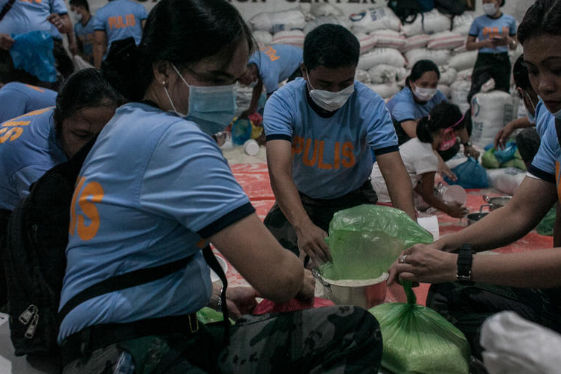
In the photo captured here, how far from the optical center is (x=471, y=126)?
5.56 meters

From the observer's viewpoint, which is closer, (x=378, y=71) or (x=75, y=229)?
(x=75, y=229)

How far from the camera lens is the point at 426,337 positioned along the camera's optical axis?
55.1 inches

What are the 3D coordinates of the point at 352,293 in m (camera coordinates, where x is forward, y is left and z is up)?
(1.73, -0.21, -0.32)

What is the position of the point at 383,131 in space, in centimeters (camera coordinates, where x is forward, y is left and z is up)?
(228, -41, 22)

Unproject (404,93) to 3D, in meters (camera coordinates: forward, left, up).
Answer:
(4.38, -0.94, 0.71)

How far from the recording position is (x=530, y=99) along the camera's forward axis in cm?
230

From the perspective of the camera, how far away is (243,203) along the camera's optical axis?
3.46 feet

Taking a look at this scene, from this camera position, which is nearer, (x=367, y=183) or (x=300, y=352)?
(x=300, y=352)

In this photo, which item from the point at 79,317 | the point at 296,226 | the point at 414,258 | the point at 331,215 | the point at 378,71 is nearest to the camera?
the point at 79,317

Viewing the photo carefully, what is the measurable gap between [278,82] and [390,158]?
2800 mm

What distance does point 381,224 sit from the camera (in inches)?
65.5

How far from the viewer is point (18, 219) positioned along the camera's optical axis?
48.8 inches

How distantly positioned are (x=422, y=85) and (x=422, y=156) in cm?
97

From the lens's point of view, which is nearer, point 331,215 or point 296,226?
point 296,226

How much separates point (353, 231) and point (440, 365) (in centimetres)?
47

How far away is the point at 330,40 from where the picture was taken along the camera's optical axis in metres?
2.09

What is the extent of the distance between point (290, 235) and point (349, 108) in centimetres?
57

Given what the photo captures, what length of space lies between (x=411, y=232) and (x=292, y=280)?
604mm

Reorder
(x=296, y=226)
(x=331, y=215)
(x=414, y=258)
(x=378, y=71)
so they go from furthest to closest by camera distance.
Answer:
(x=378, y=71) > (x=331, y=215) > (x=296, y=226) > (x=414, y=258)

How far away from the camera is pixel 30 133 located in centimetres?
205

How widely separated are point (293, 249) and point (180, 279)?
119 centimetres

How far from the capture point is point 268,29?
773 cm
